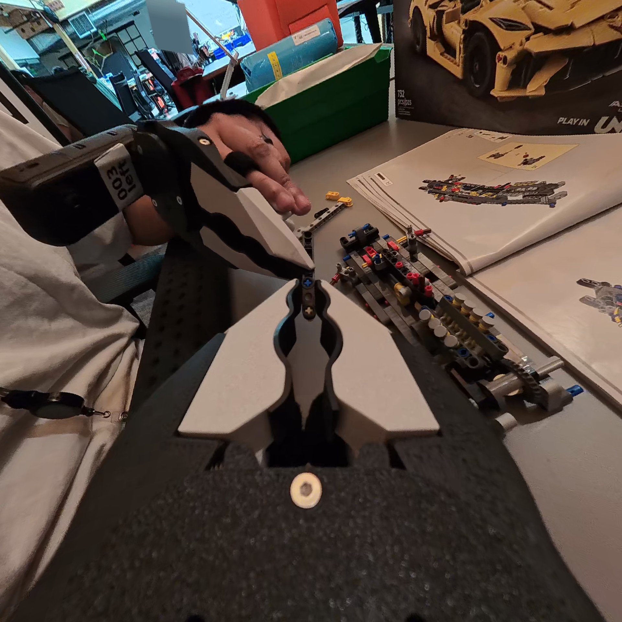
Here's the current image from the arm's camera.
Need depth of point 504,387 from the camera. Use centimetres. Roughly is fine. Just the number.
15
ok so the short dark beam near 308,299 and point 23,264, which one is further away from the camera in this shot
point 23,264
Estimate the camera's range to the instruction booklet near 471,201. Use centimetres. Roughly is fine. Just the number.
28
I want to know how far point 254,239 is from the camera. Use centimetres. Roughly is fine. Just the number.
17
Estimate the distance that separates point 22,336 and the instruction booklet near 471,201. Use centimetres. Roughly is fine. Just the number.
47
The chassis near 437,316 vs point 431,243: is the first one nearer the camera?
yes
